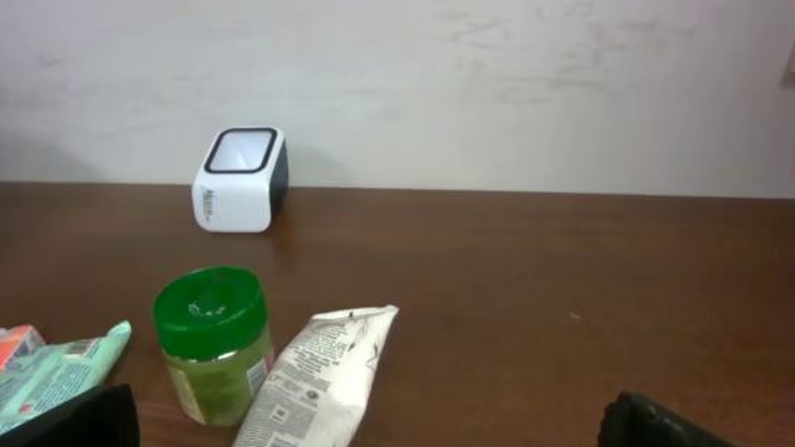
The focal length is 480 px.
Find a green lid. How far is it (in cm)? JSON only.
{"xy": [209, 309], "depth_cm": 27.9}
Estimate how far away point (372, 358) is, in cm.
32.4
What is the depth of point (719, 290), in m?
0.409
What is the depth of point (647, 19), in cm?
49.0
